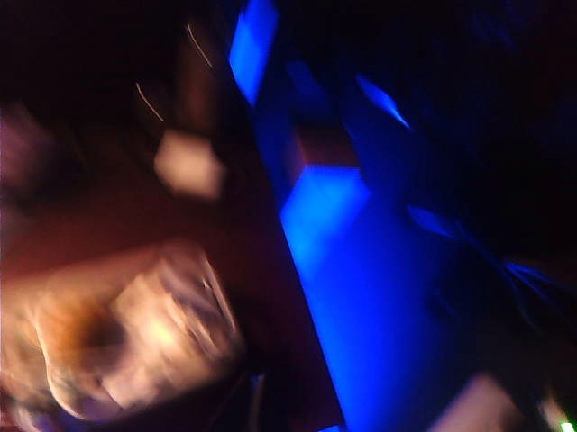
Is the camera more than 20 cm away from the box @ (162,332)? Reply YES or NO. YES.
